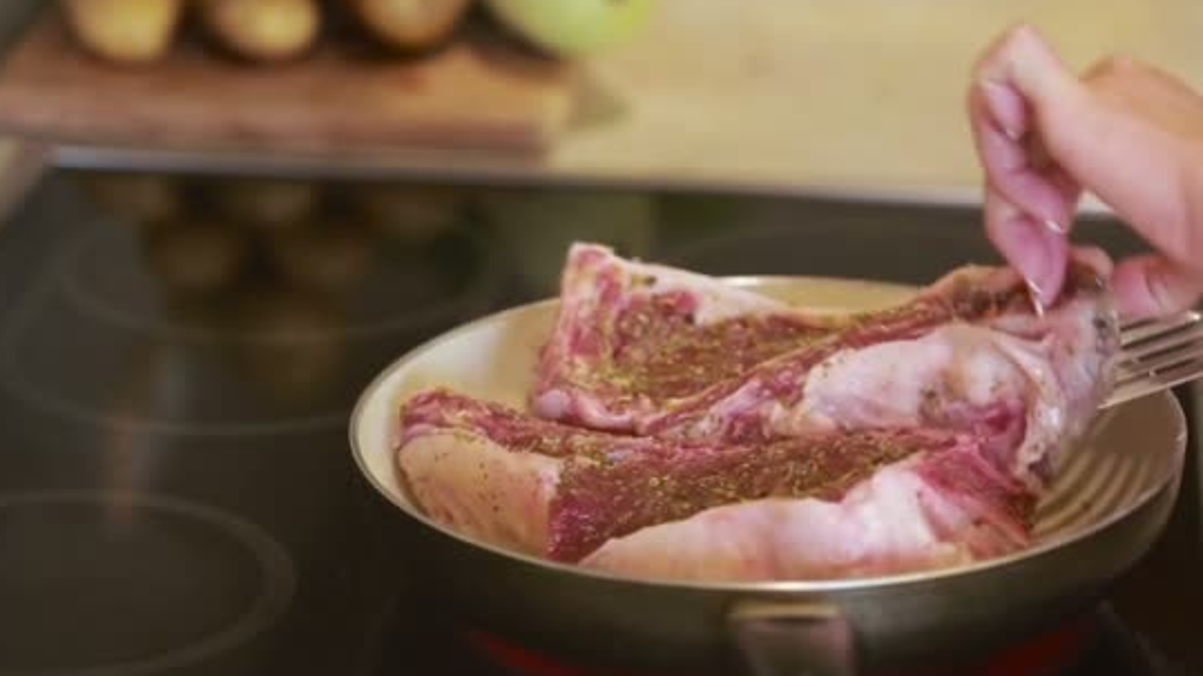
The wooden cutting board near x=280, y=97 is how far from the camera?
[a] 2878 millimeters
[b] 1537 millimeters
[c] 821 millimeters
[b] 1537 millimeters
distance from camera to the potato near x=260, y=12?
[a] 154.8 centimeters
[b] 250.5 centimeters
[a] 154.8 centimeters
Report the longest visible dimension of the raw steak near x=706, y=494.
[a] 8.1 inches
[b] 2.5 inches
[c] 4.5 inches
[a] 8.1 inches
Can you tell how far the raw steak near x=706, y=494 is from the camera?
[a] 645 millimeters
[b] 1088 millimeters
[b] 1088 millimeters
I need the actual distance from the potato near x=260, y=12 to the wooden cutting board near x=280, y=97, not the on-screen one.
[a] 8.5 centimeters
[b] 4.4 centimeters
[b] 4.4 centimeters
